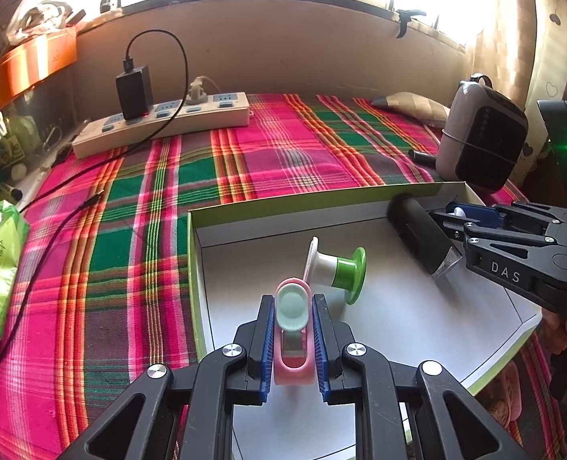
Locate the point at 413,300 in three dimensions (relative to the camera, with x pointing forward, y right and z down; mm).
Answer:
(145, 87, 47)

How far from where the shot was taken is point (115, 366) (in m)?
0.10

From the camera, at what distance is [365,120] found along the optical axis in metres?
0.35

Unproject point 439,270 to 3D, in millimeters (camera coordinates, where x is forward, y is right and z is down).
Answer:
(142, 105, 27)

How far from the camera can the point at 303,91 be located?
0.46 metres

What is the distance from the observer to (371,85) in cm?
46.9

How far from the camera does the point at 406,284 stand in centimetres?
15.2

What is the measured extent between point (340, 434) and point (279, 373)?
0.05 meters

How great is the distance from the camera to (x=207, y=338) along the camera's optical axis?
0.10 meters

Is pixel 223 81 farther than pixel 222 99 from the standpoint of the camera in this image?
Yes

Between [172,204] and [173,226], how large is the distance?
0.087 ft

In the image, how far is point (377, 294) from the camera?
0.481 feet

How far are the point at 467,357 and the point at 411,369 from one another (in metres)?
0.10

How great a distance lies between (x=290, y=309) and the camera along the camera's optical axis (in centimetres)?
10.5

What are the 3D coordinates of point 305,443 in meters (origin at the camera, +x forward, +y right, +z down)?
(0.086, 0.010, 0.103)

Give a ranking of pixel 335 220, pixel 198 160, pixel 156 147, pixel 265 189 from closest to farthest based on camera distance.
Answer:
pixel 335 220
pixel 265 189
pixel 198 160
pixel 156 147

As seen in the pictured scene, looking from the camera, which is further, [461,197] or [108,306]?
[461,197]

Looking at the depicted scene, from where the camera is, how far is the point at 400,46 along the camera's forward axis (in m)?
0.40

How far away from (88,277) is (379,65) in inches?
24.07

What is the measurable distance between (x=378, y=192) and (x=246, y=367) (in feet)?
0.48

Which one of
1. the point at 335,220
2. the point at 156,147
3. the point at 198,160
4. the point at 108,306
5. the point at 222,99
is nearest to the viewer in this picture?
the point at 108,306

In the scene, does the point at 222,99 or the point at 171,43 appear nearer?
the point at 222,99

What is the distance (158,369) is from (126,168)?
240mm
